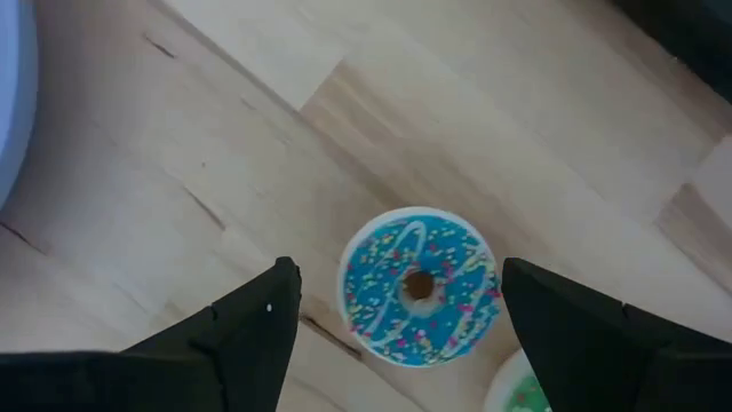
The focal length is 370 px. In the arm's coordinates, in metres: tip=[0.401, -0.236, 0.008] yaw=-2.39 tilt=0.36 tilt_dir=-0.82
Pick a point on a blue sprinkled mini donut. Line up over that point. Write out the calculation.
Blue sprinkled mini donut: pixel (419, 286)
Spot straight below the gripper: (399, 273)
Error right in the picture ≈ 0.005 m
Error up in the picture ≈ -0.002 m
Picture right, in the arm's axes = (cos(yaw), sin(yaw)) = (cos(-2.39), sin(-2.39)) = (-0.731, -0.683)
Picture up, in the arm's axes = (-sin(yaw), cos(yaw)) = (0.683, -0.731)
Move = error right × picture right + error up × picture up = 0.005 × (-0.731, -0.683) + (-0.002) × (0.683, -0.731) = (-0.005, -0.002) m
Goal = tip + move = (0.401, -0.236) + (-0.005, -0.002) = (0.396, -0.238) m
Length of the move = √((-0.005)² + (-0.002)²) = 0.005 m
Already lined up (within 0.02 m)? 0.005 < 0.02, so yes
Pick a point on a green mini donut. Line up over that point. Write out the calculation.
Green mini donut: pixel (522, 396)
Spot straight below the gripper: (399, 273)
Error right in the picture ≈ 0.040 m
Error up in the picture ≈ -0.040 m
Picture right, in the arm's axes = (cos(yaw), sin(yaw)) = (cos(-2.39), sin(-2.39)) = (-0.731, -0.683)
Picture up, in the arm's axes = (-sin(yaw), cos(yaw)) = (0.683, -0.731)
Move = error right × picture right + error up × picture up = 0.040 × (-0.731, -0.683) + (-0.040) × (0.683, -0.731) = (-0.057, 0.002) m
Goal = tip + move = (0.401, -0.236) + (-0.057, 0.002) = (0.344, -0.234) m
Length of the move = √((-0.057)² + 0.002²) = 0.057 m
Already lined up (within 0.02 m)? 0.057 ≥ 0.02, so no
